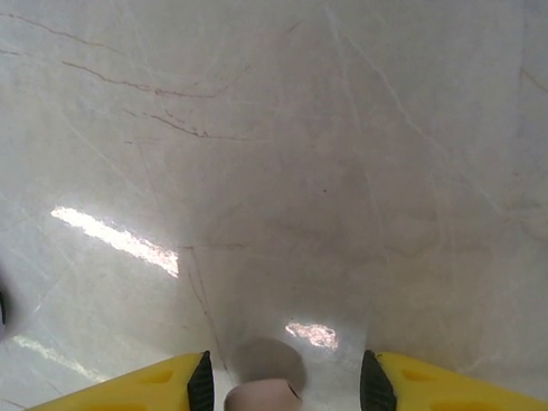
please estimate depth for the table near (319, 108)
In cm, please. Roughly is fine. 8 cm
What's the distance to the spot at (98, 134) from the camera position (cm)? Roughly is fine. 9 cm
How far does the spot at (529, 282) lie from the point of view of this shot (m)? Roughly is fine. 0.08 m
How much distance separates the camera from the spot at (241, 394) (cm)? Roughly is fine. 9 cm
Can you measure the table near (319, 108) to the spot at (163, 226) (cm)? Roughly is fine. 4 cm
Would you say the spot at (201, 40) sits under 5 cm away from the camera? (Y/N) N
